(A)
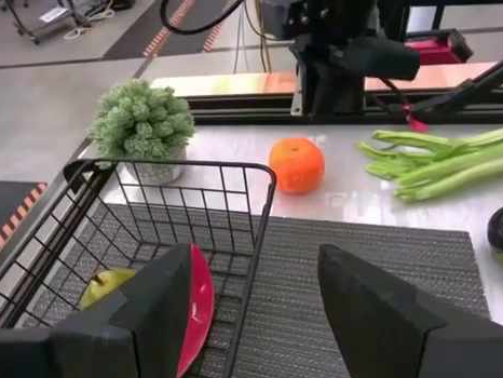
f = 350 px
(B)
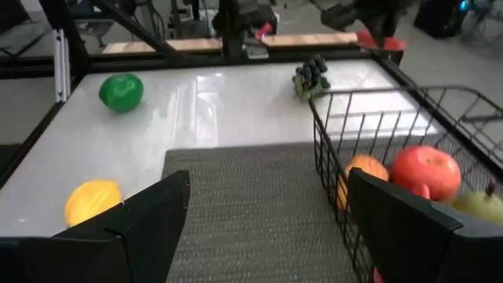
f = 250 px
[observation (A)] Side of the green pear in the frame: left.
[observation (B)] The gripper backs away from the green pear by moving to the left.
